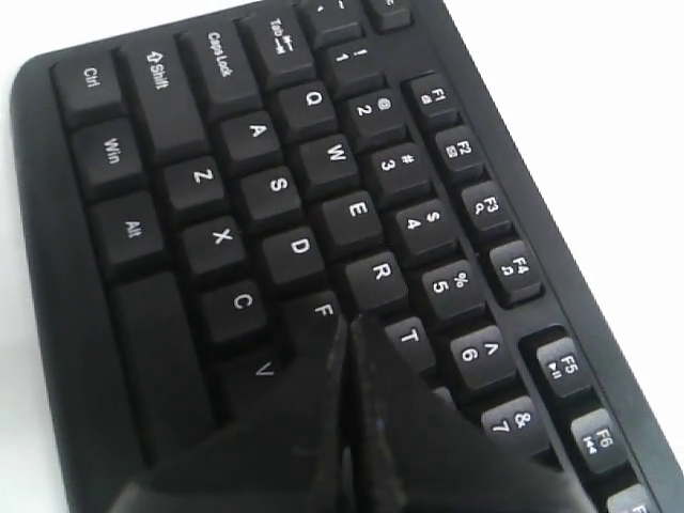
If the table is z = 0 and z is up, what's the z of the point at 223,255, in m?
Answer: 0.021
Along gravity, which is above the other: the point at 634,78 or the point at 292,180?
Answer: point at 292,180
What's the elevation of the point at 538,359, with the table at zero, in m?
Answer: 0.025
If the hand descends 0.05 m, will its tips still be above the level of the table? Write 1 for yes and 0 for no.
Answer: 0
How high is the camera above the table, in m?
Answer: 0.159
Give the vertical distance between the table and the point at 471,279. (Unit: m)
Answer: 0.024
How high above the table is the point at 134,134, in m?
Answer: 0.020
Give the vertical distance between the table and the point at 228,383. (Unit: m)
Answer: 0.021
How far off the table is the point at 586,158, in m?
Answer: 0.000
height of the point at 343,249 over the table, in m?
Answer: 0.022
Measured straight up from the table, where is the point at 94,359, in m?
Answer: 0.016
